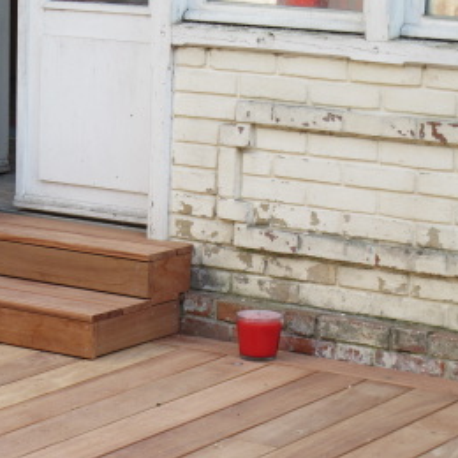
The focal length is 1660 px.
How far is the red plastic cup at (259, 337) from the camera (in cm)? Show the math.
Edge pixels: (259, 309), (259, 360)
Real size: about 19.5 cm
Size in pixels = 360 - 309 = 51 px
Distance = focal length * real size / size in pixels = 1660 * 19.5 / 51 = 634.7 cm
